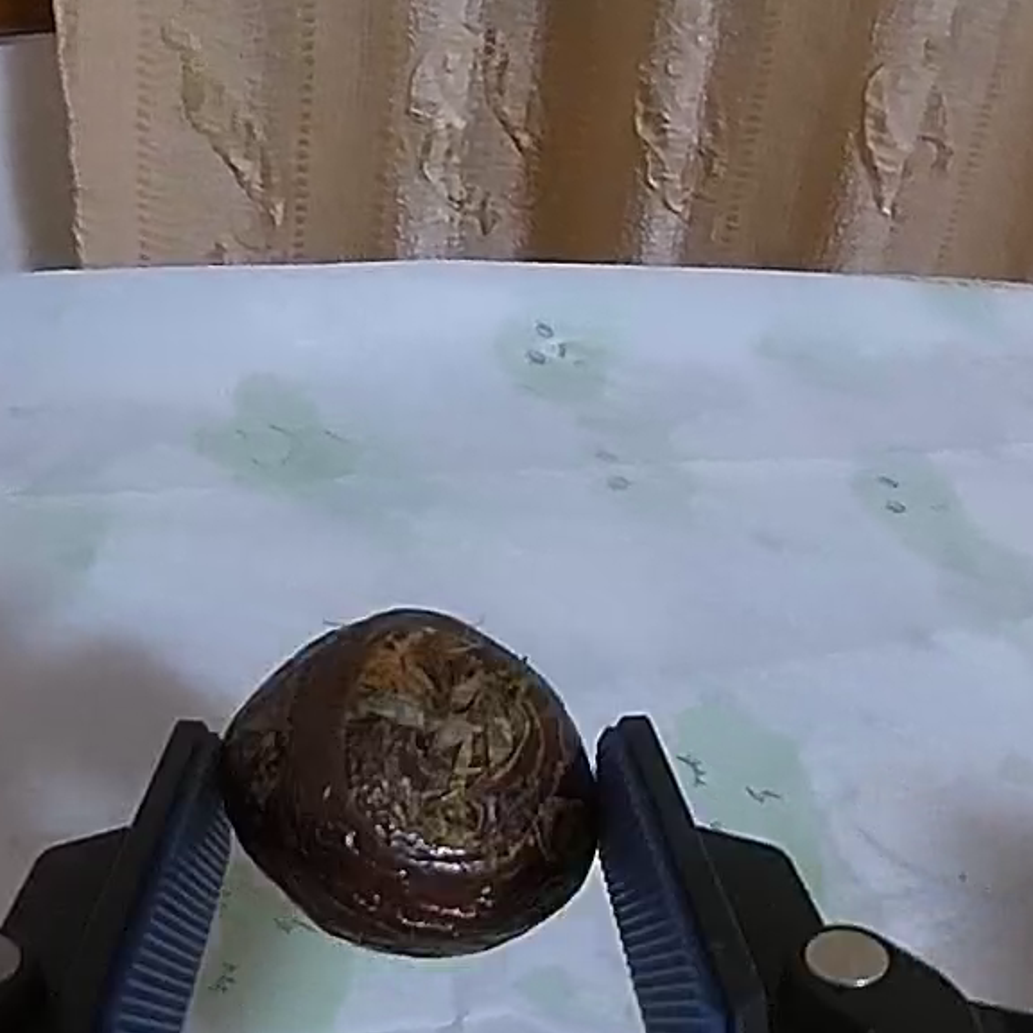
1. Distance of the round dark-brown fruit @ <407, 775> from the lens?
The round dark-brown fruit @ <407, 775> sits about 10.5cm away.
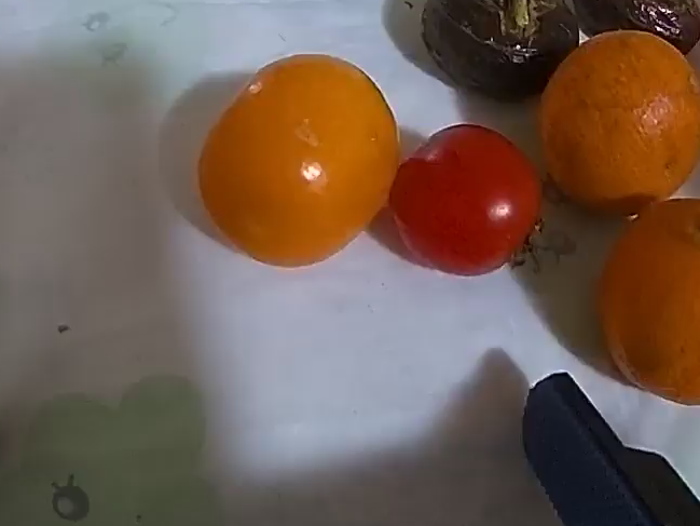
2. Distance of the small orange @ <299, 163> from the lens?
The small orange @ <299, 163> sits about 10.4cm away.
